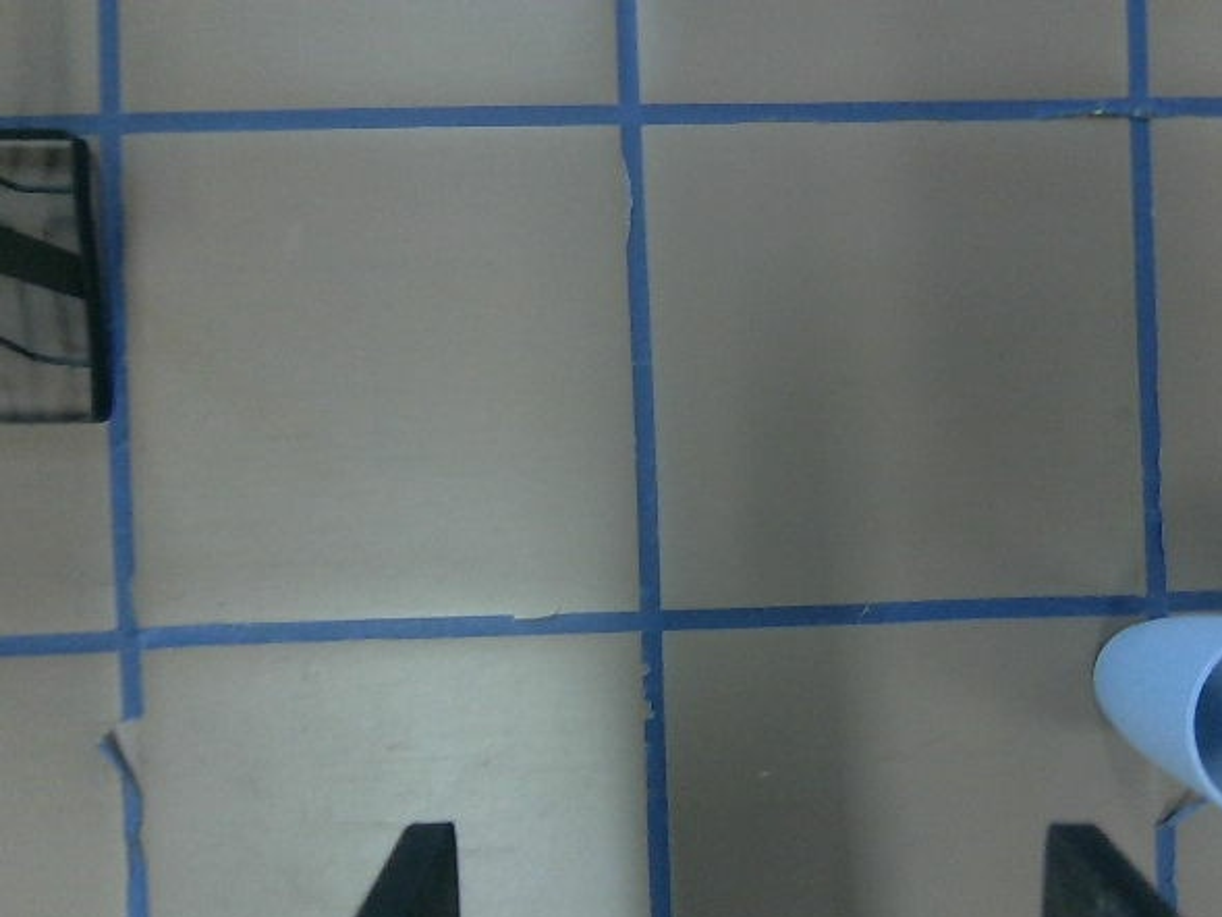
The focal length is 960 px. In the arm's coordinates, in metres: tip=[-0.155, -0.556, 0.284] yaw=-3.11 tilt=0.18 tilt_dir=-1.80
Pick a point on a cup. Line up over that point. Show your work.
Cup: pixel (1218, 696)
Spot straight below the gripper: (675, 662)
Offset right in the picture ≈ 0.253 m
Offset up in the picture ≈ -0.022 m
Picture right, in the arm's axes = (cos(yaw), sin(yaw)) = (cos(-3.11), sin(-3.11)) = (-1.000, -0.032)
Picture up, in the arm's axes = (-sin(yaw), cos(yaw)) = (0.032, -1.000)
Move = offset right × picture right + offset up × picture up = 0.253 × (-1.000, -0.032) + (-0.022) × (0.032, -1.000) = (-0.254, 0.014) m
Target = tip + move = (-0.155, -0.556) + (-0.254, 0.014) = (-0.409, -0.542) m
Length of the move = √((-0.254)² + 0.014²) = 0.254 m
Already lined up (within 0.02 m)? 0.254 ≥ 0.02, so no
